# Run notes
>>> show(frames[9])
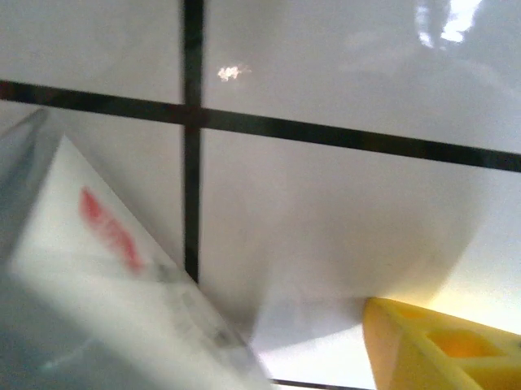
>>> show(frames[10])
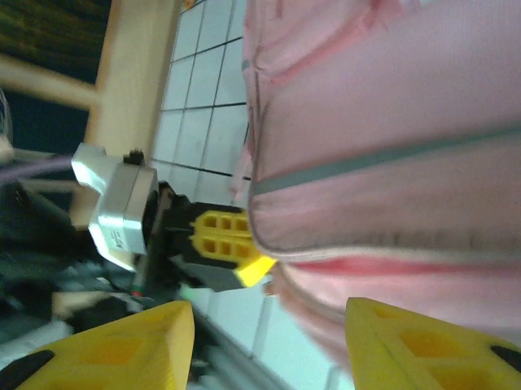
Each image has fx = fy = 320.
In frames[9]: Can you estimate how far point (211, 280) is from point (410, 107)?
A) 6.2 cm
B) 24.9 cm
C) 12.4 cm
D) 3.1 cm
A)
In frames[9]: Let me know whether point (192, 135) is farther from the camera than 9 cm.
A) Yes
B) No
B)
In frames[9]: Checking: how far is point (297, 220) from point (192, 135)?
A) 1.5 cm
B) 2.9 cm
B)
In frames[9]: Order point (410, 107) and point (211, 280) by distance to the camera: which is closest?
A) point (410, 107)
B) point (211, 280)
A)
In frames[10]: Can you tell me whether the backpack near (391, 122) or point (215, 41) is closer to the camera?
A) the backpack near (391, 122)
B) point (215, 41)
A)
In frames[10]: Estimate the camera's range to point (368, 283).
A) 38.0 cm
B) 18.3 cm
B)
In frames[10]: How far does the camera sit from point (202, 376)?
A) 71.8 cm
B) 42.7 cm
B)
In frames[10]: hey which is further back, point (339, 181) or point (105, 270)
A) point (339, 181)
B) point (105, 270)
B)
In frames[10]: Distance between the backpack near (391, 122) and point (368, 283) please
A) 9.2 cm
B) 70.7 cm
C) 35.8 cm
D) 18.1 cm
A)
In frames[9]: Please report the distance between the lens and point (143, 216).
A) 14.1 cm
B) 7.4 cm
B)
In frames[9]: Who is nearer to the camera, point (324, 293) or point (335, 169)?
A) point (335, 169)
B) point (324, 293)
A)
